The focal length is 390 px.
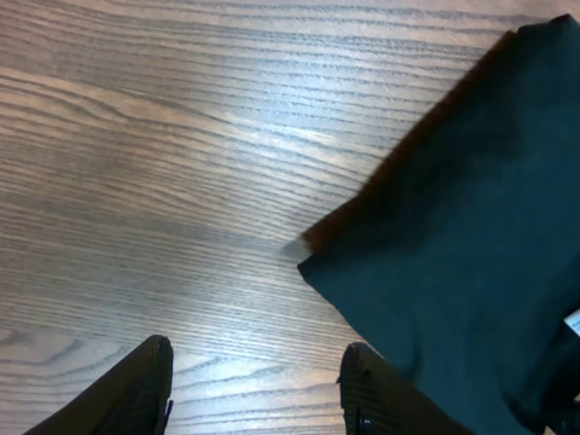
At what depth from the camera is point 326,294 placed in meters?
0.264

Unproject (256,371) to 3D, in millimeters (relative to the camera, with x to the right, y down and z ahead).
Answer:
(-24, 110, 279)

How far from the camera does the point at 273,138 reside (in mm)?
244

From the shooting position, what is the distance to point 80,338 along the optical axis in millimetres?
248

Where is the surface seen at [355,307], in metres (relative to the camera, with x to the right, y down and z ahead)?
(0.044, 0.061, 0.270)

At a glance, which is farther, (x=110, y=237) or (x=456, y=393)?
(x=456, y=393)

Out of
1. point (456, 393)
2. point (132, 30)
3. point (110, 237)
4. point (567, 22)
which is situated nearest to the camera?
point (132, 30)

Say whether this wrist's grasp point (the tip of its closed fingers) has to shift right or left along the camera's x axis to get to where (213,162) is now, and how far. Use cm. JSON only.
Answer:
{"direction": "left", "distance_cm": 3.9}

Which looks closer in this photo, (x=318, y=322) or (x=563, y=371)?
(x=318, y=322)

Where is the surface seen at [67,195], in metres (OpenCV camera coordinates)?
(-0.135, -0.013, 0.226)

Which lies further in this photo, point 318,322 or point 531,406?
point 531,406

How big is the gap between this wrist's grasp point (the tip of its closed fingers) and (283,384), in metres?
0.211

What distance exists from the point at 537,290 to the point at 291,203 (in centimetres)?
19.7

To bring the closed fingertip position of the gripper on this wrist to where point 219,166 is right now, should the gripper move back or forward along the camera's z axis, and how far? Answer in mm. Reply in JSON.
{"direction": "forward", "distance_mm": 146}

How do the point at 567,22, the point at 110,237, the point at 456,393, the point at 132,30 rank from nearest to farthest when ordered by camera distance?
the point at 132,30 → the point at 110,237 → the point at 567,22 → the point at 456,393

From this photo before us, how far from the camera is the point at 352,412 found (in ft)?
0.285

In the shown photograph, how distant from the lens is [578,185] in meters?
0.283

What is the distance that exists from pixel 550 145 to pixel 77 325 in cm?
33.1

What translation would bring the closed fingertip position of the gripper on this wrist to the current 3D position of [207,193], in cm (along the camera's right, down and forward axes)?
(-4.4, -4.9, 14.9)

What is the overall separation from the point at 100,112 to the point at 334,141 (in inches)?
5.59

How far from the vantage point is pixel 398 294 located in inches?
10.81

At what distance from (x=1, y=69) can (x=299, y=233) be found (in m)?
0.198

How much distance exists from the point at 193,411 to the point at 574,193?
0.308 m

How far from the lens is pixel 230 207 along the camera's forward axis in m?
0.248

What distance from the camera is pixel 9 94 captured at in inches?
8.18

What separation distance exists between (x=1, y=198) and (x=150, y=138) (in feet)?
0.313

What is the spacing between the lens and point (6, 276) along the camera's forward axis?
0.229 metres
